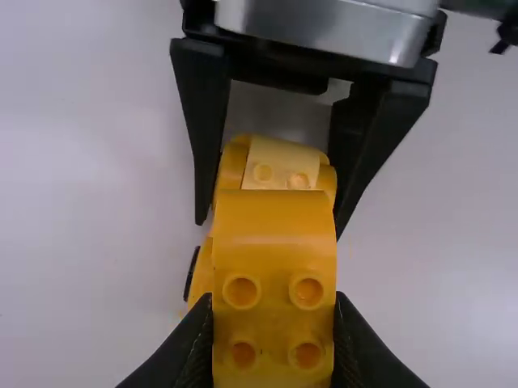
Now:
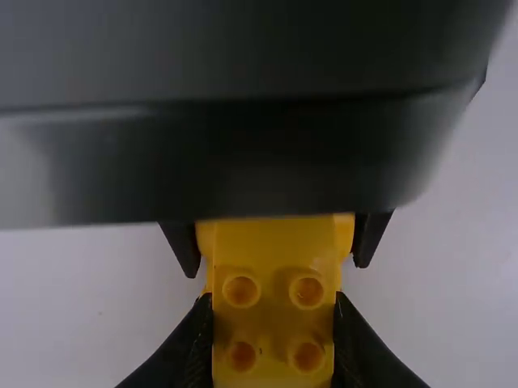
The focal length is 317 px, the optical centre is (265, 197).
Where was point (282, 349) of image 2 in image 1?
moved
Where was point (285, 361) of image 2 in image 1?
moved
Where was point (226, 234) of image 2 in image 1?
[258, 153]
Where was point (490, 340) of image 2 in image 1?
[433, 288]
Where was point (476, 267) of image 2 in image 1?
[421, 231]
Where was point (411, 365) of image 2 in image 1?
[377, 308]
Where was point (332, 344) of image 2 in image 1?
on the gripper
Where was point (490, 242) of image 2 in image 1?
[429, 213]
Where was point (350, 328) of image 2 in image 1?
on the gripper
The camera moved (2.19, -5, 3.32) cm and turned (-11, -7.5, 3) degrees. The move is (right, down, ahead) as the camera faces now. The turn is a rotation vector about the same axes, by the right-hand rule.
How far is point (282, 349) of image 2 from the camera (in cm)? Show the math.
In image 1: it moved, so can't triangulate
Depth: about 8.0 cm
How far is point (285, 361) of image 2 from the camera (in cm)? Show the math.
In image 1: it moved, so can't triangulate
Depth: about 8.0 cm
